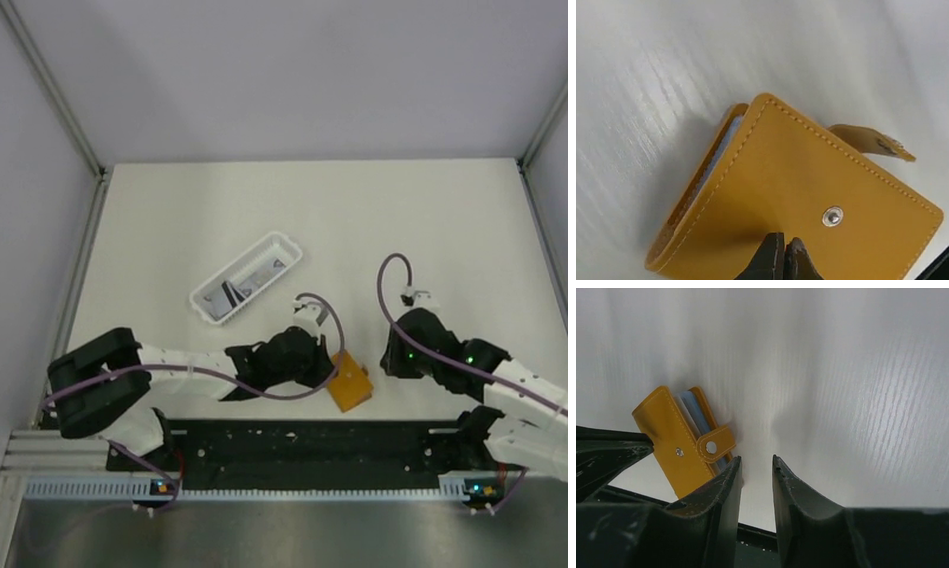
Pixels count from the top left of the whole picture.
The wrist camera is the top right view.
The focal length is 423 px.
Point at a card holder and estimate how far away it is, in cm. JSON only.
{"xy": [785, 188], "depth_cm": 15.4}
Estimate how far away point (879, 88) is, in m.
0.21
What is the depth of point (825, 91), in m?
0.20
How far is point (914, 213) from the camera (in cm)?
17.5
